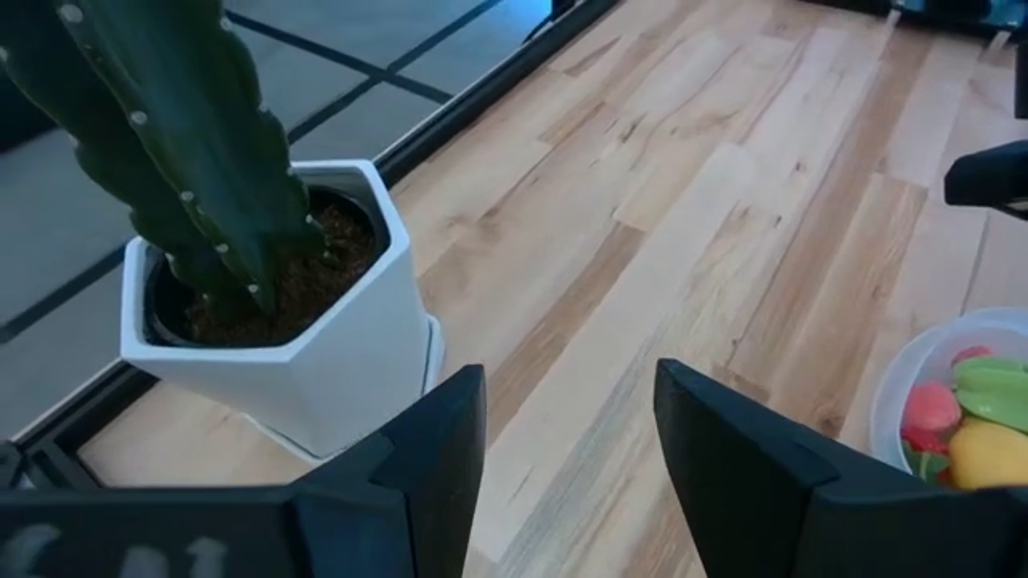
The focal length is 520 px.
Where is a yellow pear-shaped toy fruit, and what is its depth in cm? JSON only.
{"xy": [987, 443], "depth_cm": 28.1}
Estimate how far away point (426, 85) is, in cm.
218.5
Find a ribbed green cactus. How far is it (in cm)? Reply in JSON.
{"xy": [177, 130], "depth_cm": 17.1}
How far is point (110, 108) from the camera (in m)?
0.164
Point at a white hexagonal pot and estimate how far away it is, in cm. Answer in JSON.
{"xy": [323, 386], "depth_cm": 24.1}
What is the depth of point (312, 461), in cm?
32.2
